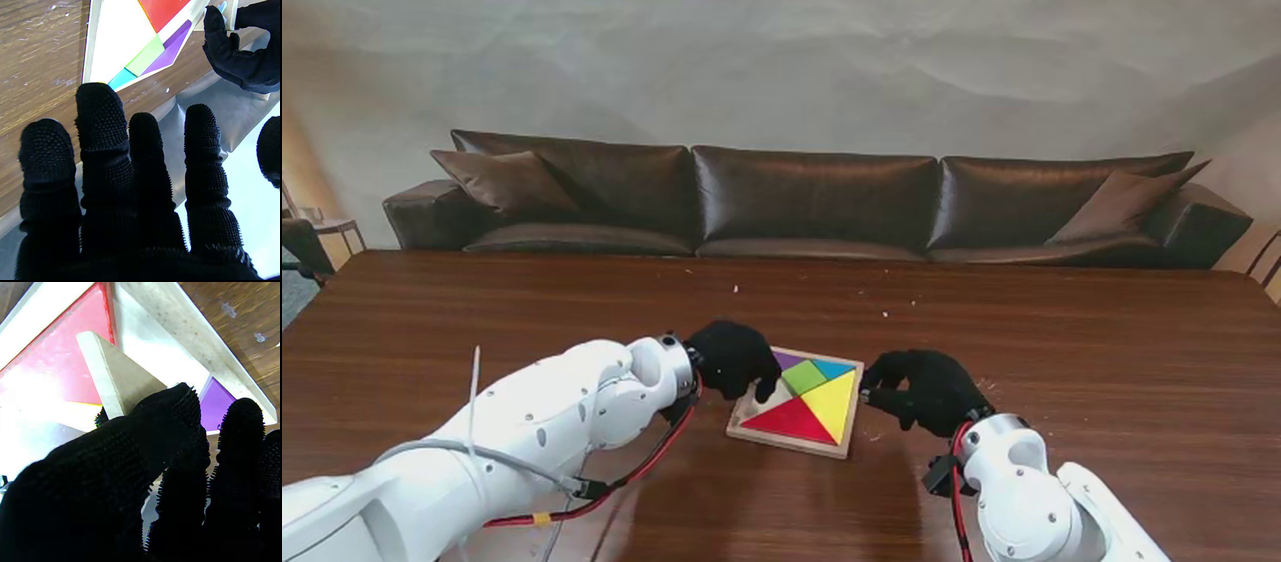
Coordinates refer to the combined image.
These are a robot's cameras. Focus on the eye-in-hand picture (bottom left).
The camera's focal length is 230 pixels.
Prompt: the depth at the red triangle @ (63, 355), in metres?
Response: 0.118

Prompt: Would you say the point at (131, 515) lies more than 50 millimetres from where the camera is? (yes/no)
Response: yes

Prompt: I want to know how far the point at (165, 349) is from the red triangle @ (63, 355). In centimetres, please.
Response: 4.8

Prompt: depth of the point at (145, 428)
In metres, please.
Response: 0.075

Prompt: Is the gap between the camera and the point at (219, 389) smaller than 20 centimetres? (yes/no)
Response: yes

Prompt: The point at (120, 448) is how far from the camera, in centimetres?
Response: 6.7

